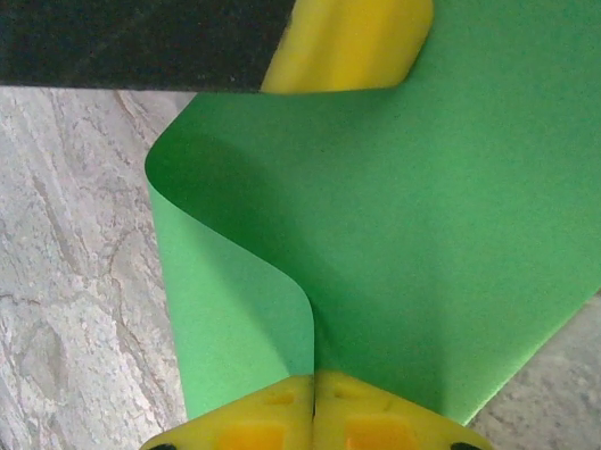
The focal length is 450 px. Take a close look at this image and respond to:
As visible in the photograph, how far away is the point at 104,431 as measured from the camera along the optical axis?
0.498 ft

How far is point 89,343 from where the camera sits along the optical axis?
0.15m

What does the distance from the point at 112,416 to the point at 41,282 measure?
61 millimetres

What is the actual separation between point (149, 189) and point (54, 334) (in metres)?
0.08

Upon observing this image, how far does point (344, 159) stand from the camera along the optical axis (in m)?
0.10

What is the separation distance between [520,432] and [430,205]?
45 mm

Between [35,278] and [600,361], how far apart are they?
0.18 m

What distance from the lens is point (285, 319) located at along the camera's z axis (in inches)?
4.20

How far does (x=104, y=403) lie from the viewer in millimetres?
151

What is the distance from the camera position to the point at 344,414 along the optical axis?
7.2 centimetres

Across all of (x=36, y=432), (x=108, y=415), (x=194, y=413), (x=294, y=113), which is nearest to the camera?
(x=294, y=113)

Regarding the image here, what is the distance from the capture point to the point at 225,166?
11.5 cm

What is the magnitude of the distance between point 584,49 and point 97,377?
0.538ft

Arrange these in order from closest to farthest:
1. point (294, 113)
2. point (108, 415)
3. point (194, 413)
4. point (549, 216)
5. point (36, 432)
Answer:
point (549, 216)
point (294, 113)
point (194, 413)
point (108, 415)
point (36, 432)

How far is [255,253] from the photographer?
112 millimetres

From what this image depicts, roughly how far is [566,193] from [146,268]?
11.3 cm

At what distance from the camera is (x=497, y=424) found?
0.267ft

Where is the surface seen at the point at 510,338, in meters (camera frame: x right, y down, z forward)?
(0.038, 0.020, 0.079)

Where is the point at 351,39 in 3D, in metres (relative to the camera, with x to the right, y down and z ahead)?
(0.007, -0.027, 0.064)

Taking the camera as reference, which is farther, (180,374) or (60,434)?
(60,434)

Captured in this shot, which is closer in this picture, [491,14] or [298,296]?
[491,14]

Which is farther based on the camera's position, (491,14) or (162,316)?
(162,316)

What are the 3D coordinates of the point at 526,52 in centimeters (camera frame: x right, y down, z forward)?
(3.9, -3.0, 7.6)
